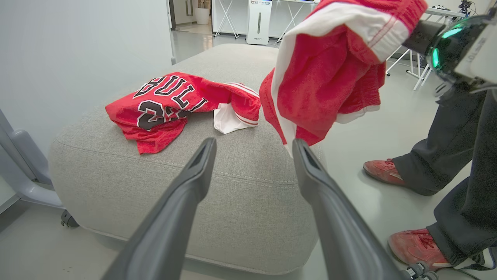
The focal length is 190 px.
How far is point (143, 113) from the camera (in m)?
0.306
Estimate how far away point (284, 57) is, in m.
0.142
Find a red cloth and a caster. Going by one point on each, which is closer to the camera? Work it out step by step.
Red cloth: at (150, 112), depth ≈ 29.7 cm
Caster: at (68, 221), depth ≈ 48.9 cm
Depths: 29.7 < 48.9
Answer: red cloth
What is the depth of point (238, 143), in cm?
32.6
